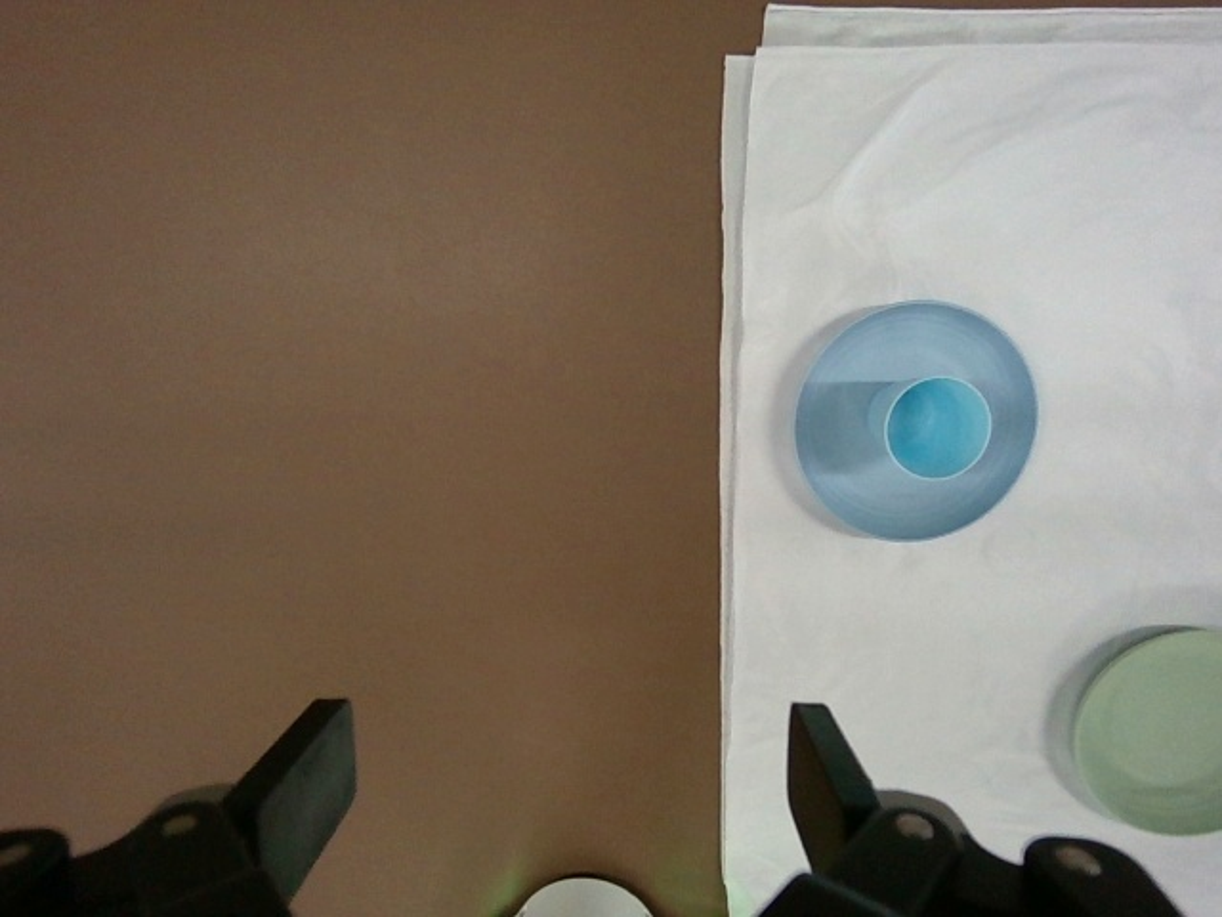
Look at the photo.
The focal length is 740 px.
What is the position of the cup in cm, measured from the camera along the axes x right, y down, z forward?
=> [25.7, -3.5, 59.3]
